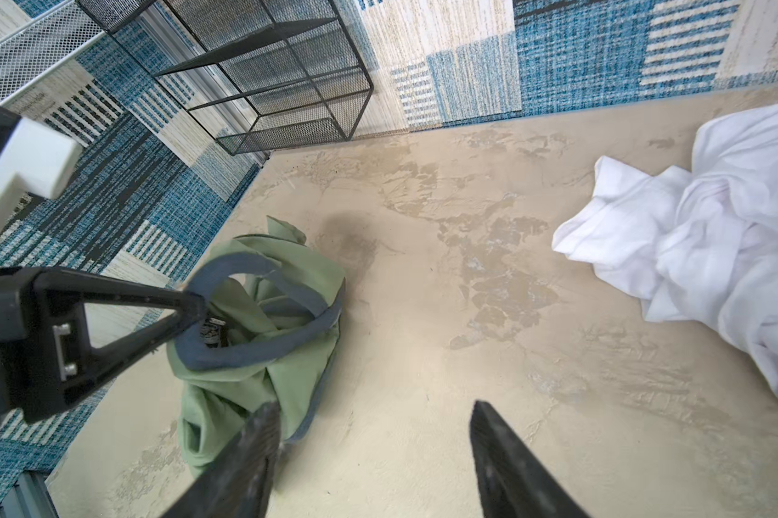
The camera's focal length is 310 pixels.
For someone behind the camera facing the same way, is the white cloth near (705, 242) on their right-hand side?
yes
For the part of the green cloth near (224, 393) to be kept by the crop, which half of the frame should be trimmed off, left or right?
right
